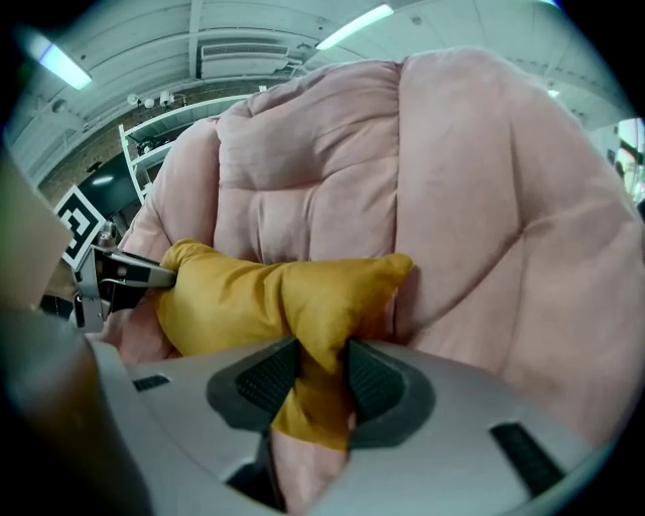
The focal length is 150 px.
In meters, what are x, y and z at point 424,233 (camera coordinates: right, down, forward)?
(0.087, -0.025, 0.116)

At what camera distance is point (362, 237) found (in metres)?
0.17

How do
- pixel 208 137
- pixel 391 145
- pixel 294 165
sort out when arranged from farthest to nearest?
pixel 208 137
pixel 294 165
pixel 391 145

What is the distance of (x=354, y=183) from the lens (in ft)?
0.57

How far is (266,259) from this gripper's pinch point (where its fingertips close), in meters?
0.18

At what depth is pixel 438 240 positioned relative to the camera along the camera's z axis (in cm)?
10.3

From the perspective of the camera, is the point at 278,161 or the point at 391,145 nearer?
the point at 391,145

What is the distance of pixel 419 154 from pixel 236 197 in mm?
291

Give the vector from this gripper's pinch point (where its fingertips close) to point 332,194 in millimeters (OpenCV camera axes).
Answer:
(18, -142, 84)

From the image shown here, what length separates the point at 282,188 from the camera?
235 mm

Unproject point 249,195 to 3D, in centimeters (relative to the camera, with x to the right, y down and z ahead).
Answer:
(-13.6, -12.4, 25.3)

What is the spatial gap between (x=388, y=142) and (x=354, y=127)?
4.7 centimetres

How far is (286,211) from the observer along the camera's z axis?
224 millimetres

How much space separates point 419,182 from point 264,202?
0.753 feet

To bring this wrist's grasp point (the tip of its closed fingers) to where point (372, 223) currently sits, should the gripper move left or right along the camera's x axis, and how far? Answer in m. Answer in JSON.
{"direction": "right", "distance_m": 0.062}

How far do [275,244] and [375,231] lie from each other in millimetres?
149

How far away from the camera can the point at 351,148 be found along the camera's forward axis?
16.5 cm

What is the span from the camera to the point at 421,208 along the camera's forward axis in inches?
4.64

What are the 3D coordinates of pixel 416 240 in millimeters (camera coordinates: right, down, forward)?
(85, -20, 126)

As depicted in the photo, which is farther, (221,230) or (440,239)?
(221,230)

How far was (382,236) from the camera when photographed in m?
0.16

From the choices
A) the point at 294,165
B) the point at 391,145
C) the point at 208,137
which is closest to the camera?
the point at 391,145

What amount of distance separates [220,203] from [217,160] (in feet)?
0.34

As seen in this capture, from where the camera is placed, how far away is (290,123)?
168 millimetres

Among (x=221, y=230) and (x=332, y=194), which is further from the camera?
(x=221, y=230)

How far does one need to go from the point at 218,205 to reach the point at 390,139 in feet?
1.06
